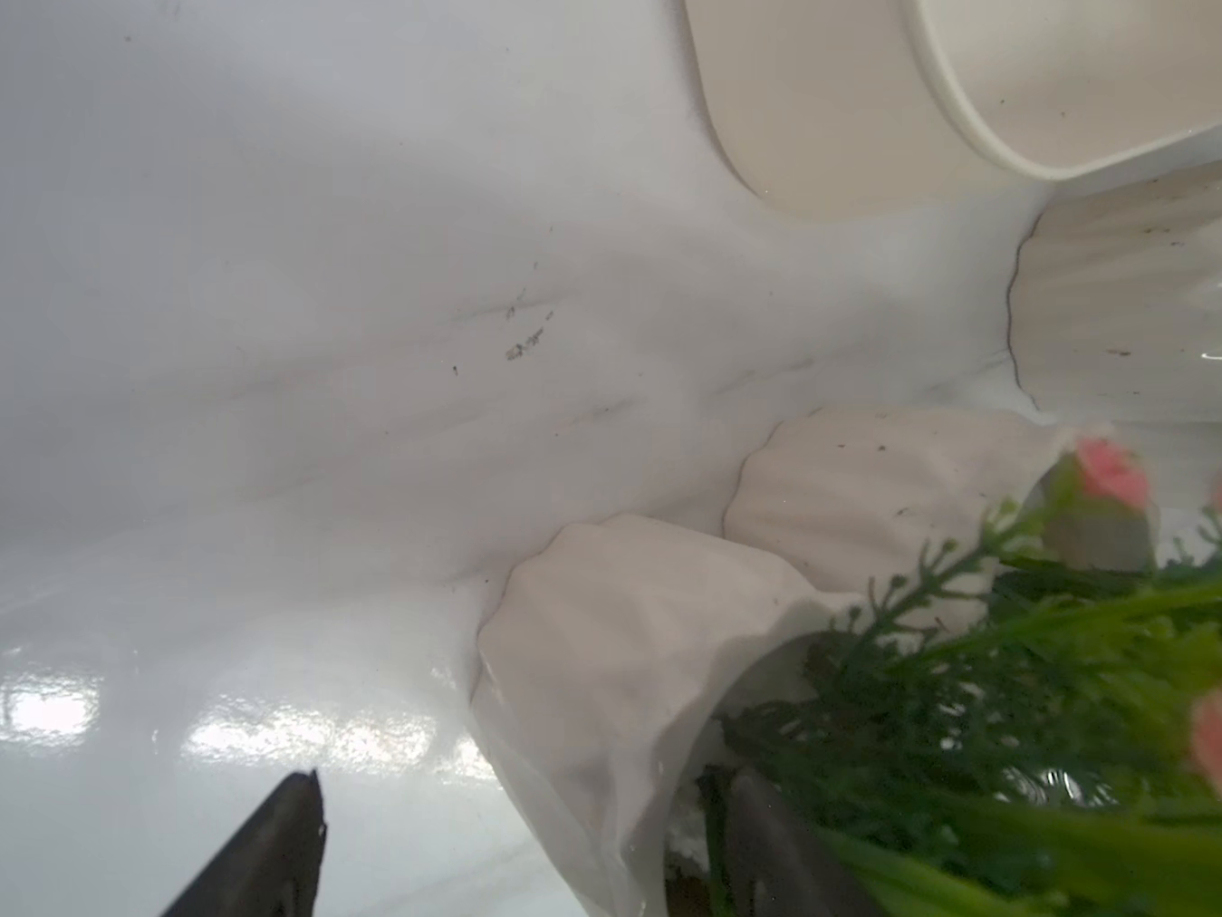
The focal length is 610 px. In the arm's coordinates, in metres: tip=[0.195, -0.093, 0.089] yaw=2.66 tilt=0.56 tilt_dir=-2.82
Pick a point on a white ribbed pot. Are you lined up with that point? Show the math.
White ribbed pot: at (1160, 329)
Spot straight below the gripper: (410, 638)
Offset right in the image: about 0.264 m
Offset up in the image: about 0.086 m
Image right, in the arm's axes = (cos(yaw), sin(yaw)) = (cos(2.66), sin(2.66)) = (-0.886, 0.463)
Image up, in the arm's axes = (-sin(yaw), cos(yaw)) = (-0.463, -0.886)
Move = offset right * image right + offset up * image up = 0.264 * (-0.886, 0.463) + 0.086 * (-0.463, -0.886) = (-0.274, 0.046) m
Goal = tip + move = (0.195, -0.093) + (-0.274, 0.046) = (-0.079, -0.047) m
Distance to move = sqrt((-0.274)^2 + 0.046^2) = 0.278 m
Lined up (within 0.02 m)? 0.278 >= 0.02, so no
